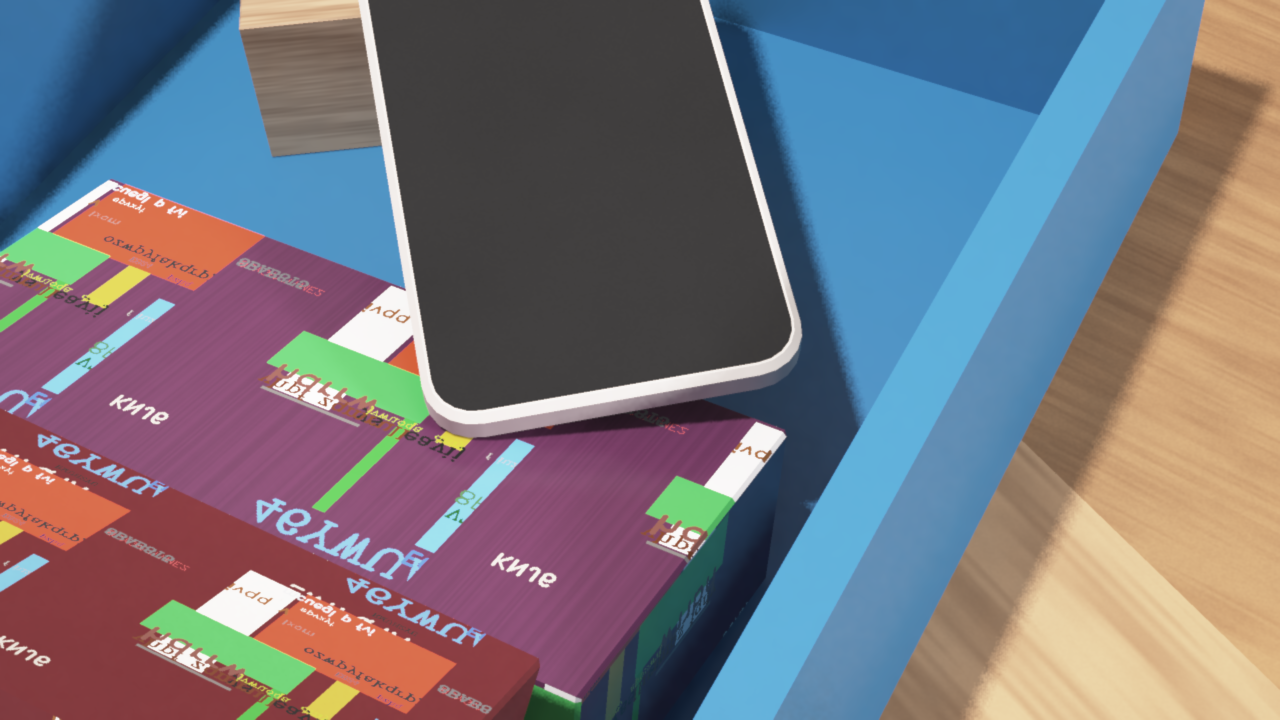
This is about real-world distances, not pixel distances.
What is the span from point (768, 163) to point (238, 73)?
0.470ft

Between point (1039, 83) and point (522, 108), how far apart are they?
0.146 meters

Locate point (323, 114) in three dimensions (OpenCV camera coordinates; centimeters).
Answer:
(-7.8, -6.1, 50.7)

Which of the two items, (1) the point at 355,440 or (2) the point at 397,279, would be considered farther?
(2) the point at 397,279

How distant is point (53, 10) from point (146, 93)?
0.043m

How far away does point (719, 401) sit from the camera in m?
0.458

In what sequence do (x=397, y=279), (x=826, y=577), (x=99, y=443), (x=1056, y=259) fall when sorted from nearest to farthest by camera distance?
(x=826, y=577) < (x=99, y=443) < (x=1056, y=259) < (x=397, y=279)

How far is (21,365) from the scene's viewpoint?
1.321ft

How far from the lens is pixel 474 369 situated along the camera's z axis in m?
0.394

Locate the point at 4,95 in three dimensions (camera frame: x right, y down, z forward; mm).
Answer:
(-152, -63, 491)

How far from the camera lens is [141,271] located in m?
0.431

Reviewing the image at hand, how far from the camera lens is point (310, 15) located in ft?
1.593

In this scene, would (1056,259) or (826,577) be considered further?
(1056,259)

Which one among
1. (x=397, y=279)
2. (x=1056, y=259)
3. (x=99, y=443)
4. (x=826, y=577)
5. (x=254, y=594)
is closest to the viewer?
(x=254, y=594)

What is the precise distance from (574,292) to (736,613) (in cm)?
7.3

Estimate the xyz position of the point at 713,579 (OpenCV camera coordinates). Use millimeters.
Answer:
(14, 42, 390)

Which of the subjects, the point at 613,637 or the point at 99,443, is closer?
the point at 613,637

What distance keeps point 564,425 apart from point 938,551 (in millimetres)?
78

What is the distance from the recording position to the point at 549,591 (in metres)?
0.361

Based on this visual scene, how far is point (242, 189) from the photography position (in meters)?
0.509

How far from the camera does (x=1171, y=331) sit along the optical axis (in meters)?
0.469

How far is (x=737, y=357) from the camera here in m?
0.394

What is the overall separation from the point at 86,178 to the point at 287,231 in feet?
0.188
